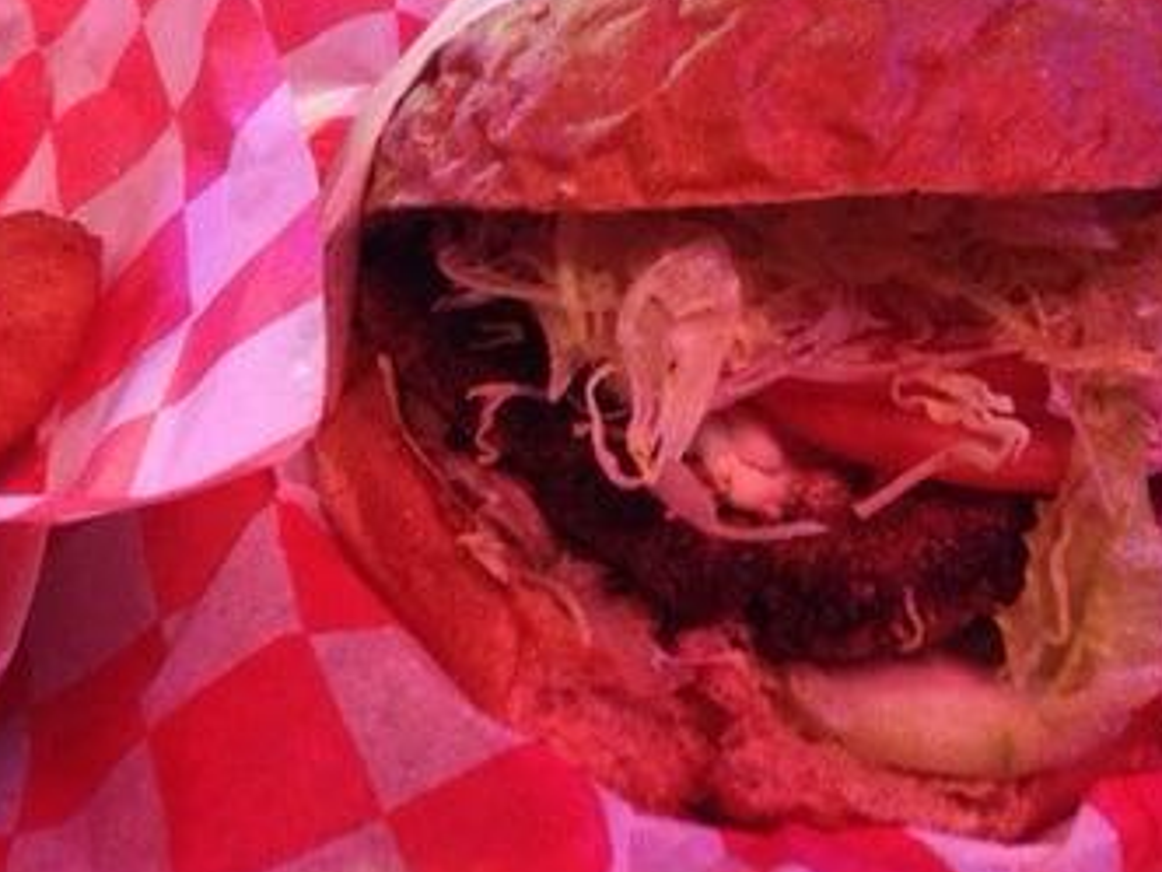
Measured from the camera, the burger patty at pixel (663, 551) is 35.1 cm away.
